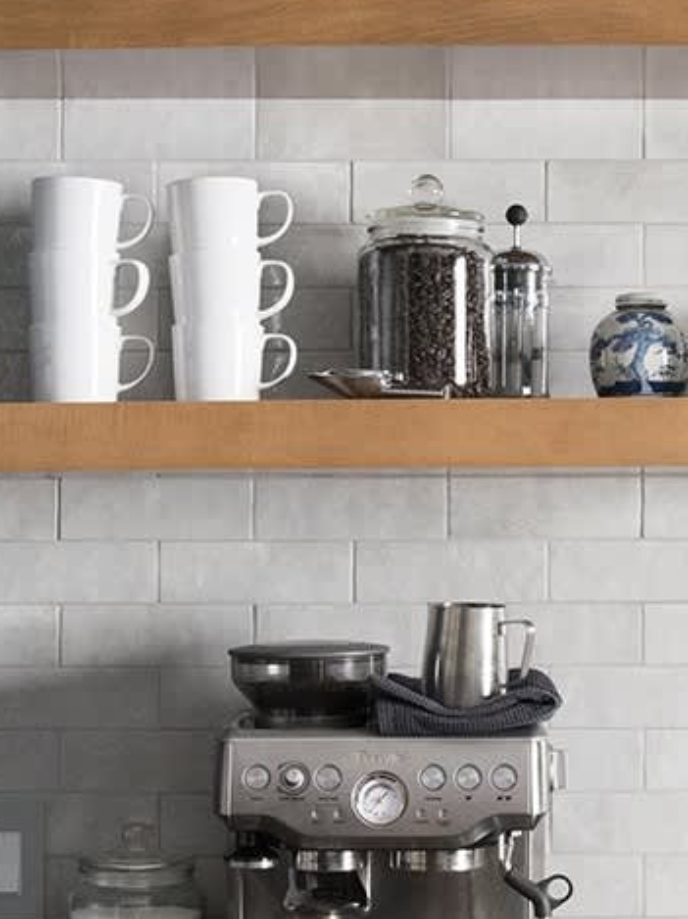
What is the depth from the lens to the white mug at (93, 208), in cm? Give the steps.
Edge pixels: (31, 203), (154, 222)
Actual size across the view ~ 13.2 cm
Apparent size = sqrt((154 - 31)**2 + (222 - 203)**2) = 124 px
Focal length ~ 2070 px
Distance from the camera = focal length * actual size / apparent size = 2070 * 13.2 / 124 = 220.4 cm
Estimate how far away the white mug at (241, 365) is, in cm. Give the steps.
Edge pixels: (171, 360), (296, 360)
Actual size across the view ~ 13.4 cm
Apparent size = 296 - 171 = 125 px
Distance from the camera = focal length * actual size / apparent size = 2070 * 13.4 / 125 = 221.9 cm
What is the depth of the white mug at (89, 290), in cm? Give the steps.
Edge pixels: (30, 279), (149, 290)
Actual size across the view ~ 12.8 cm
Apparent size = sqrt((149 - 30)**2 + (290 - 279)**2) = 120 px
Distance from the camera = focal length * actual size / apparent size = 2070 * 12.8 / 120 = 220.8 cm
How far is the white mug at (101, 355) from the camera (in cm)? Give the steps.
Edge pixels: (31, 360), (155, 360)
Actual size across the view ~ 13.3 cm
Apparent size = 155 - 31 = 124 px
Distance from the camera = focal length * actual size / apparent size = 2070 * 13.3 / 124 = 222.0 cm
